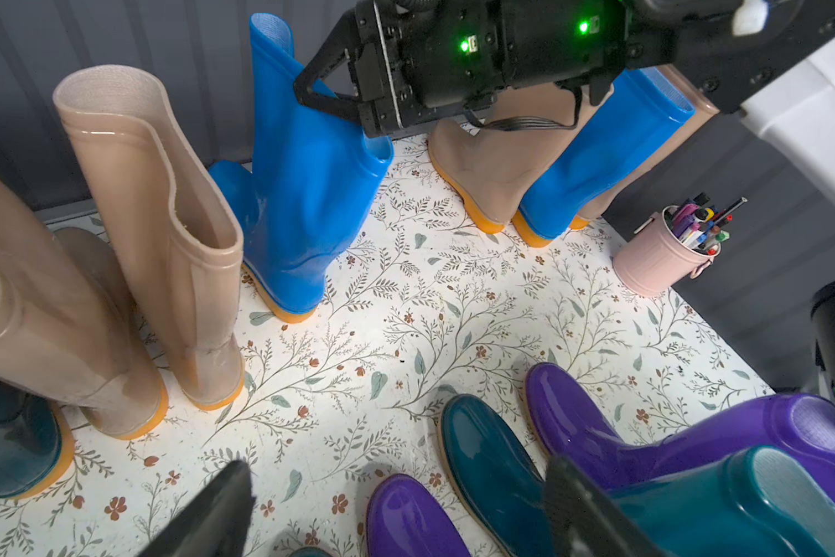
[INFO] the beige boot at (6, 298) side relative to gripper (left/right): left
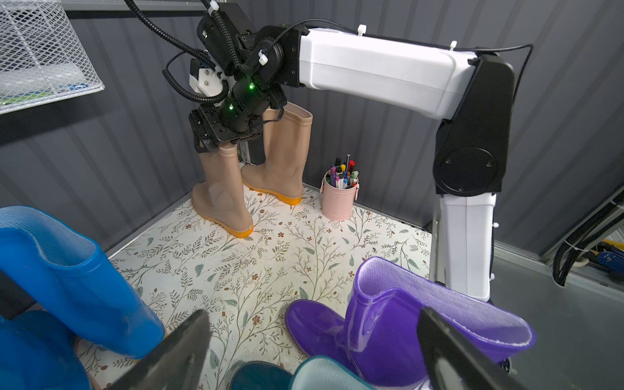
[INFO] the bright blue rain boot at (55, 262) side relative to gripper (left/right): left
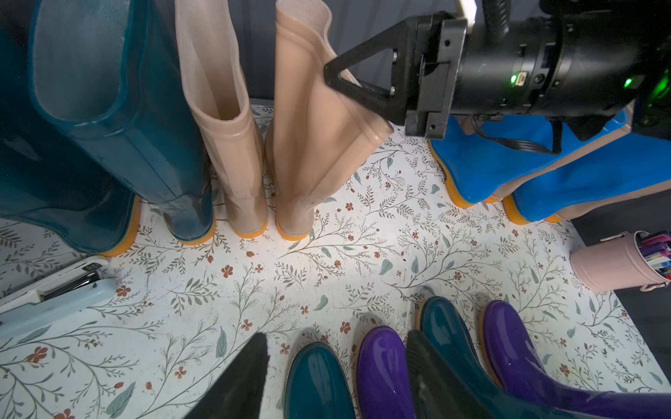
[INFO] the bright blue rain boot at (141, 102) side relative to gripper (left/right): left
